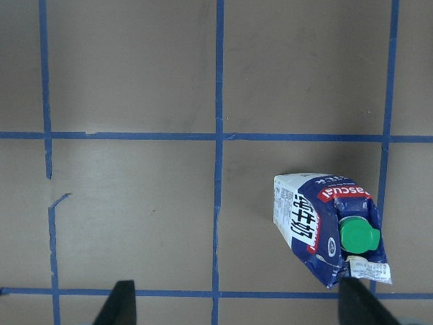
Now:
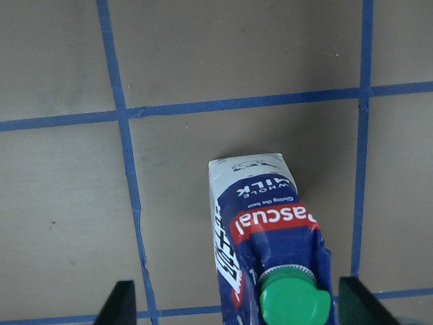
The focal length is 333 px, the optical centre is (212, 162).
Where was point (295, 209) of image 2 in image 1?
[357, 188]
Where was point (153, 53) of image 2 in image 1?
[247, 98]
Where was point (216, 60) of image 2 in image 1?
[289, 107]
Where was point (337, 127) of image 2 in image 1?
[366, 160]
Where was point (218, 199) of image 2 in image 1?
[298, 189]
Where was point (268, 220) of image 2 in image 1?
[342, 192]
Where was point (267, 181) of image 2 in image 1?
[334, 177]
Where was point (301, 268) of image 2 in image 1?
[362, 218]
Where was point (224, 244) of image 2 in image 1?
[302, 217]
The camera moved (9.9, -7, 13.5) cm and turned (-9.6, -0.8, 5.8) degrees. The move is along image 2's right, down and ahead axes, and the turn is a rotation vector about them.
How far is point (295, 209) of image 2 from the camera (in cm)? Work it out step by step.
Same point in image 1: (357, 188)
Lens distortion: small
With the camera's turn undone = (357, 188) rotated by (9.6, 0.8, -5.8) degrees = (362, 117)
Disparity in y = 117 − 209 = -92 px
Pixels from centre = 117 − 162 = -45 px
Depth = (focal length × move down − pixels from centre × move ahead) ÷ disparity = (333 × (-7) − (-45) × 13.5) ÷ (-92) = (-2331 − (-607.5)) ÷ (-92) = -1723.5 ÷ (-92) = 18.7 cm
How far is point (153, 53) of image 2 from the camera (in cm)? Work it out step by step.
Same point in image 1: (247, 98)
Lens distortion: small
With the camera's turn undone = (247, 98) rotated by (9.6, 0.8, -5.8) degrees = (244, 34)
Disparity in x = 244 − 153 = 91 px
Pixels from centre = 244 − 212 = 32 px
Depth = (focal length × move right − pixels from centre × move ahead) ÷ disparity = (333 × 9.9 − 32 × 13.5) ÷ 91 = (3296.7 − 432) ÷ 91 = 2864.7 ÷ 91 = 31.5 cm
